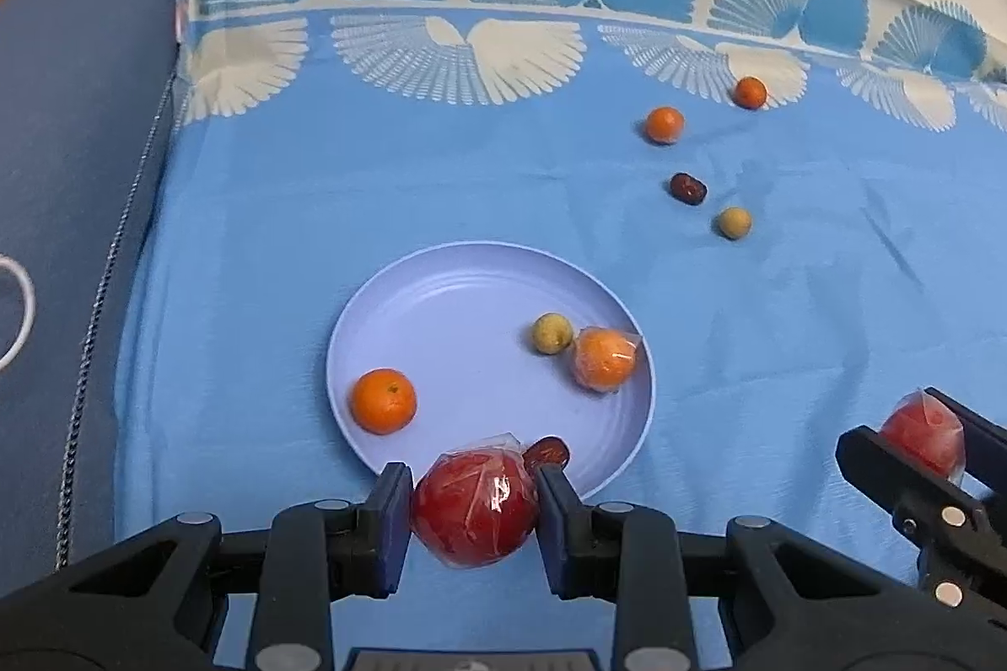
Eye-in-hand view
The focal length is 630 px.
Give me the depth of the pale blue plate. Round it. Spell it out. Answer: forty-one centimetres
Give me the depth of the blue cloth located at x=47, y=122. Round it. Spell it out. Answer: thirty-three centimetres
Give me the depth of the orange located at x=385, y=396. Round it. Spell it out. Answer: thirty-five centimetres
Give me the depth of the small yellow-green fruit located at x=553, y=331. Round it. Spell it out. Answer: thirty-nine centimetres
